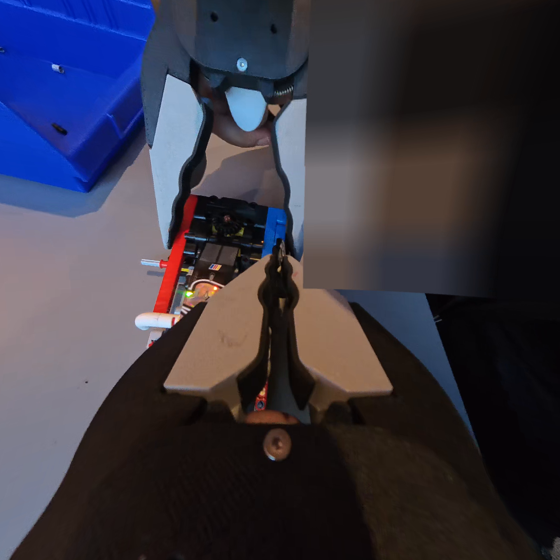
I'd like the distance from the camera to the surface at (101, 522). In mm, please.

40 millimetres

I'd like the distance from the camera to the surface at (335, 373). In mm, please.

68 millimetres

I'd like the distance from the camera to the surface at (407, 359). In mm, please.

72 millimetres

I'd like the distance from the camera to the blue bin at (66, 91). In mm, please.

282 millimetres

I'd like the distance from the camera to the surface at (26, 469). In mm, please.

142 millimetres

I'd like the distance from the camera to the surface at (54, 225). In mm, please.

211 millimetres

